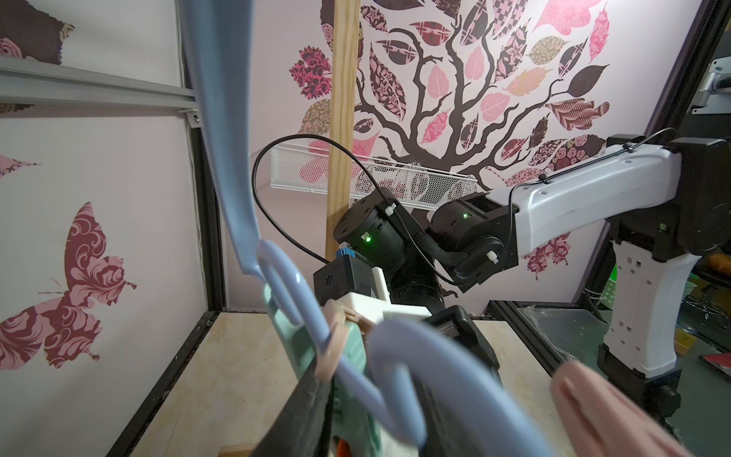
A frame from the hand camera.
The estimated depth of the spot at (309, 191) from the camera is 56.4cm.
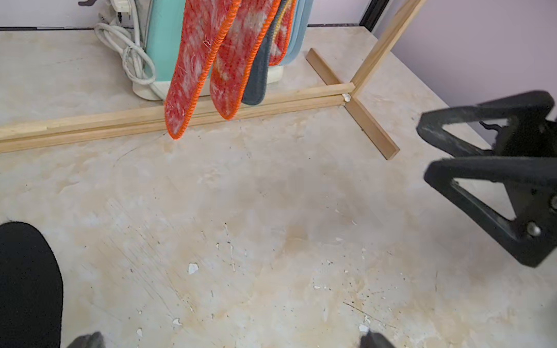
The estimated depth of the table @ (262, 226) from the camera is 44.4cm.
